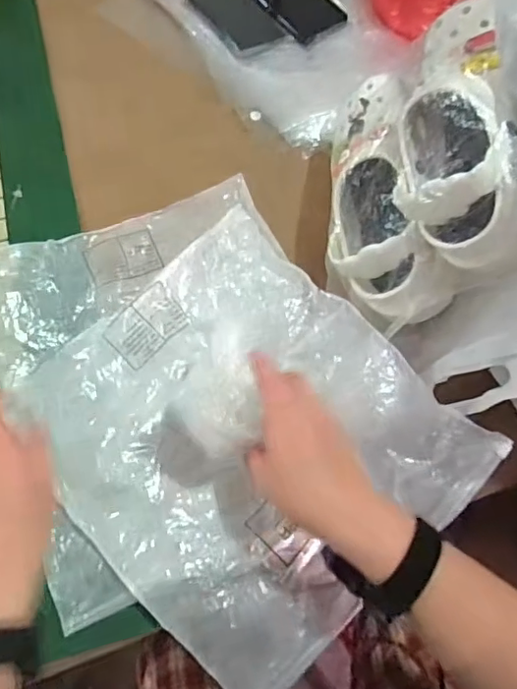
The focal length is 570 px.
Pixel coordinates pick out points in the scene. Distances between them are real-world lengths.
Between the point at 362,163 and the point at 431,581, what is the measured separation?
13.57 inches

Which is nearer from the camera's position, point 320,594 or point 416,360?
point 320,594

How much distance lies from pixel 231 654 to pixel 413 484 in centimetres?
20.0

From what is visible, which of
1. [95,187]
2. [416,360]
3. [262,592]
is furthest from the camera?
[95,187]

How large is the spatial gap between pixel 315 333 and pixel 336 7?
484mm

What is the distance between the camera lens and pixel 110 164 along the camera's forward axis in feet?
2.16

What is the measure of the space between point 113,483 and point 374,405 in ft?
0.78

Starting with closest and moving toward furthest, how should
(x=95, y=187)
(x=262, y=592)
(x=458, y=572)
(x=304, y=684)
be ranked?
(x=458, y=572) < (x=262, y=592) < (x=95, y=187) < (x=304, y=684)

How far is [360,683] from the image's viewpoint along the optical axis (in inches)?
24.01

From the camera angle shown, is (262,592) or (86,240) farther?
(86,240)

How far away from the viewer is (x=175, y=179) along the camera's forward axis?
2.199ft

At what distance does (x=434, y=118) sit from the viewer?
1.495ft

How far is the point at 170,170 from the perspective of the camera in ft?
2.21

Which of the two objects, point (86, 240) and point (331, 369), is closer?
point (331, 369)

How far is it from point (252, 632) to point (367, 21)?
2.361 feet

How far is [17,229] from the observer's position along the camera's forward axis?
2.031 feet

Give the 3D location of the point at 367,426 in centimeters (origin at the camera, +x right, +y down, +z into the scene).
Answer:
(9.2, 6.9, 49.4)

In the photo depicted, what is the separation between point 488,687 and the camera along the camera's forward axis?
380 mm

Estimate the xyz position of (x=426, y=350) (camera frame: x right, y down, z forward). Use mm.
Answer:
(159, 5, 553)

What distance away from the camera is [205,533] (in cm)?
48.7

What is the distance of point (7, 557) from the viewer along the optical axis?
0.33 m

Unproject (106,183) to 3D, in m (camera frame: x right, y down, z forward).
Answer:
(-0.178, -0.189, 0.651)

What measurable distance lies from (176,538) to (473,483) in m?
0.25
